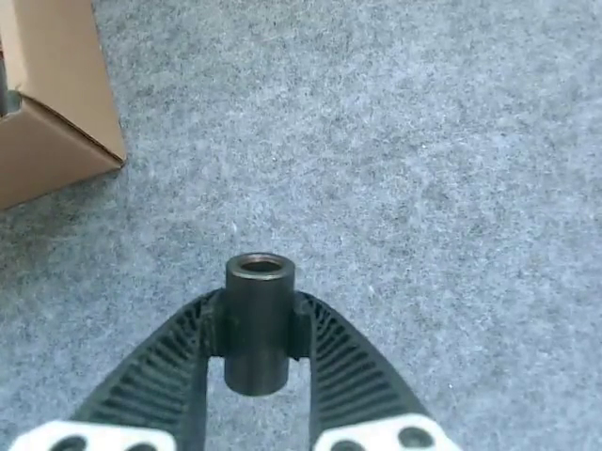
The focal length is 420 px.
1. Judge whether the dark sleeve seen at (x=260, y=281) lies more than 5 cm away from the camera.
A) No B) Yes
B) Yes
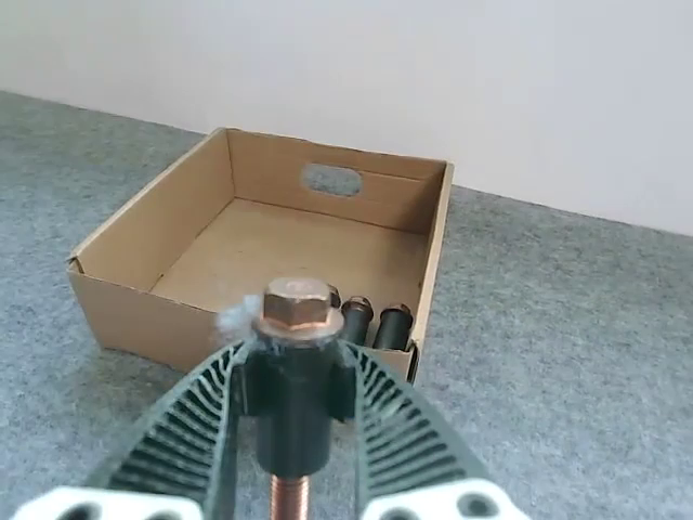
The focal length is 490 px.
2. Judge whether the copper-coloured hex-head bolt seen at (x=296, y=307) lies more than 5.8 cm away from the camera.
A) No B) Yes
B) Yes
